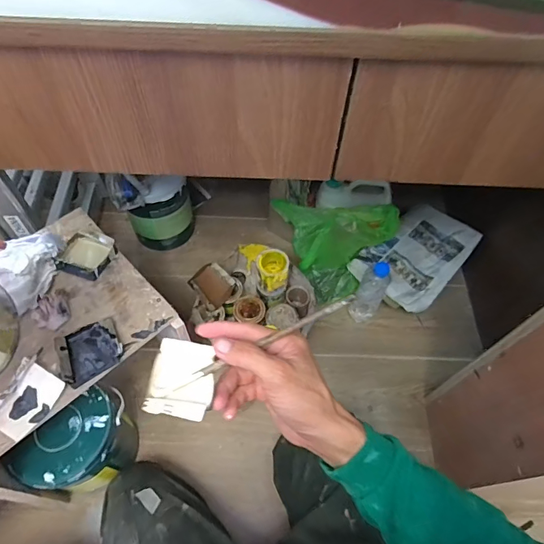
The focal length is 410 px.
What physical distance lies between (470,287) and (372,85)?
86.6 cm

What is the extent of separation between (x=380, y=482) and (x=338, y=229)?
2.018 ft

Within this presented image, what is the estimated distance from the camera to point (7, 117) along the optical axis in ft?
1.325

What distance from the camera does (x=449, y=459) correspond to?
770 millimetres

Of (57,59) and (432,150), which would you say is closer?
(57,59)

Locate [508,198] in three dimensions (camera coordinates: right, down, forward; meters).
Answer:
(0.492, -0.153, 0.851)

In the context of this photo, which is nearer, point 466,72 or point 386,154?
point 466,72

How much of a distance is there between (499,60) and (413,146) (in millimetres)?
106

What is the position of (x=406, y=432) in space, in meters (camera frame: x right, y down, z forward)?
(0.296, 0.353, 0.896)

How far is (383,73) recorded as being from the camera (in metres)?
0.354

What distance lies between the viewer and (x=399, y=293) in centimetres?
94.6

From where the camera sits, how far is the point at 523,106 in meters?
0.388

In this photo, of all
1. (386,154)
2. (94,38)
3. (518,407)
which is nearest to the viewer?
(94,38)

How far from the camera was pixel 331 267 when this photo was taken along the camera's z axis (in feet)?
3.282

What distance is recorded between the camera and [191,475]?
32.90 inches

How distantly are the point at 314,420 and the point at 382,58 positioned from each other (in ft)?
0.994

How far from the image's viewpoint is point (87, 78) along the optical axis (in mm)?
364

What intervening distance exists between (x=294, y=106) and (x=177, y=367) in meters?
0.265

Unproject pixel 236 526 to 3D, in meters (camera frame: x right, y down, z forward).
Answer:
(-0.069, 0.489, 0.785)

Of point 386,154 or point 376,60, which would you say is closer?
point 376,60

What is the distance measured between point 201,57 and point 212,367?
26.7cm

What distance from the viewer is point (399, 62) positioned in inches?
13.53

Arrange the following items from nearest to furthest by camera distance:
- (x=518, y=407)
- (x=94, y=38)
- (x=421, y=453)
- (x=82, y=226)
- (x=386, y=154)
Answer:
(x=94, y=38) < (x=386, y=154) < (x=518, y=407) < (x=82, y=226) < (x=421, y=453)
